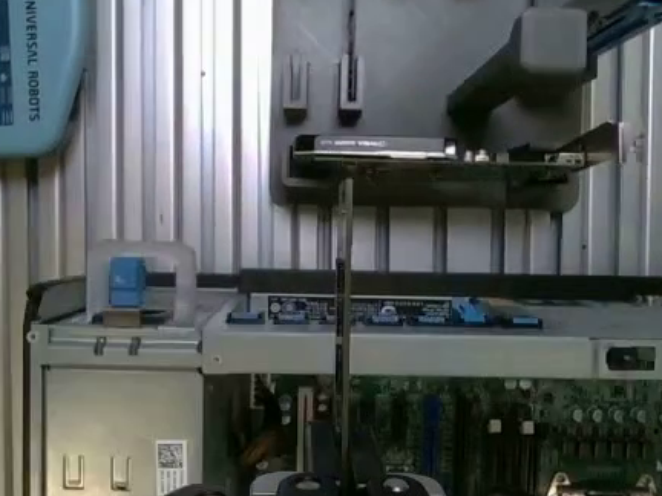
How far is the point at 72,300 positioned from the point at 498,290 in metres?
0.27

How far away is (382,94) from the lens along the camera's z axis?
1.330 feet

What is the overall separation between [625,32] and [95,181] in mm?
328

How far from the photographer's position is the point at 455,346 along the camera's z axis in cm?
24.4

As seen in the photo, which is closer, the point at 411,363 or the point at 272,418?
the point at 411,363

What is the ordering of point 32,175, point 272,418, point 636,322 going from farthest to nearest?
point 32,175 → point 272,418 → point 636,322

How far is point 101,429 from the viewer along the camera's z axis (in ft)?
0.79

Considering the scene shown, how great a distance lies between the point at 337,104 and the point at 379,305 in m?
0.13

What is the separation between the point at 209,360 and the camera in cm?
23.9

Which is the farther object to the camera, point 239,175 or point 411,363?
point 239,175

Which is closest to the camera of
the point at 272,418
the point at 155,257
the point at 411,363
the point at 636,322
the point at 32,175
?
the point at 411,363

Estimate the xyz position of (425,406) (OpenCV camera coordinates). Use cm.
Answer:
(6.0, 10.2, 39.2)

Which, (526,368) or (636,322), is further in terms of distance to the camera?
(636,322)

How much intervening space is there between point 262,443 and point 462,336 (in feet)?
0.46

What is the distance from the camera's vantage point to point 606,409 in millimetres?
403

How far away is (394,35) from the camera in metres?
0.41

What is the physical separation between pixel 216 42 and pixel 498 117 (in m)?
0.20

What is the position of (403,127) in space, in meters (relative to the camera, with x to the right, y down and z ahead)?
(0.048, -0.080, 0.406)

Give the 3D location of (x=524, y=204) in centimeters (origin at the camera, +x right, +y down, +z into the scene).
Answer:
(13.0, -2.9, 41.6)

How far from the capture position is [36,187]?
400mm

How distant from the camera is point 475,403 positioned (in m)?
0.40

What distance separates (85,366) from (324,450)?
0.476 feet

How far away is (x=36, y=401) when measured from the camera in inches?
9.30
